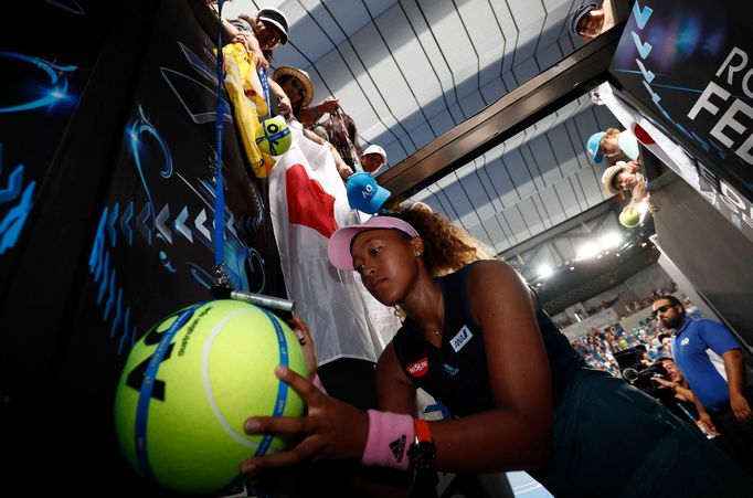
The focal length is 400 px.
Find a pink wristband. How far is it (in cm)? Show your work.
Pixel: (388, 440)
Edges: (383, 466), (393, 413)
Size in the image = sqrt((393 - 383)**2 + (466 - 413)**2) = 54 px
Physical size ~ 7.7 cm
Depth = focal length * physical size / size in the image = 400 * 7.7 / 54 = 57.0 cm
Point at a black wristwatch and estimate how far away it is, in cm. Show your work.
Pixel: (422, 446)
Edges: (421, 420), (423, 468)
Size in the image = sqrt((423 - 421)**2 + (468 - 420)**2) = 48 px
Physical size ~ 7.1 cm
Depth = focal length * physical size / size in the image = 400 * 7.1 / 48 = 59.2 cm
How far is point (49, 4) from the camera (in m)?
0.554
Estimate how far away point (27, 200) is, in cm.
46.8
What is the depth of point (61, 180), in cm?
49.2
